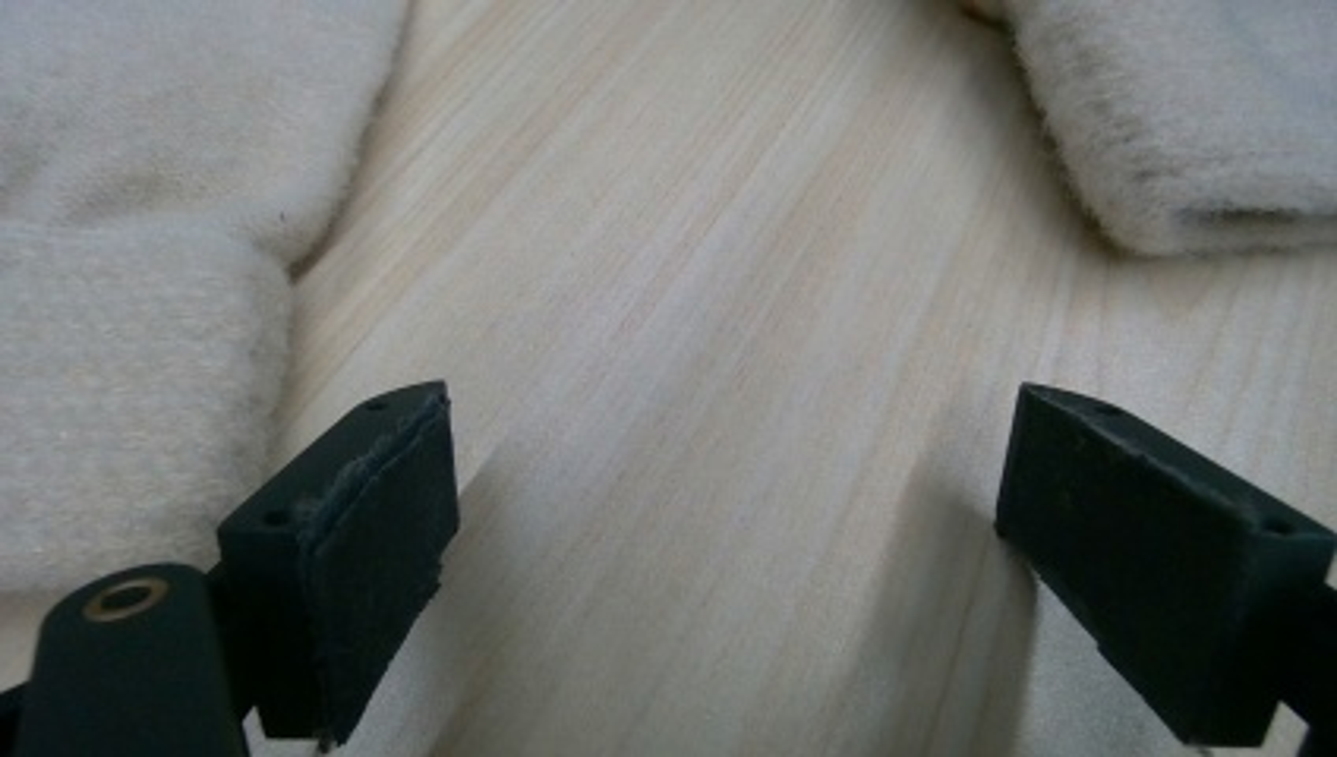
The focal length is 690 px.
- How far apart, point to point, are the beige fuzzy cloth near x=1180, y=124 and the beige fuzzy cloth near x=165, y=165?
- 19.2 cm
